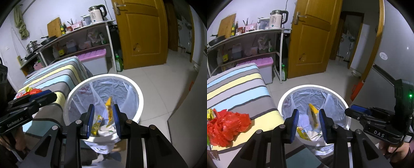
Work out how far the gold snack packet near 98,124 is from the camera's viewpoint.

12.3 in

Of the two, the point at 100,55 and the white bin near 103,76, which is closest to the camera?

the white bin near 103,76

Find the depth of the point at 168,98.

25.2 in

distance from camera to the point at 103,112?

15.3 in

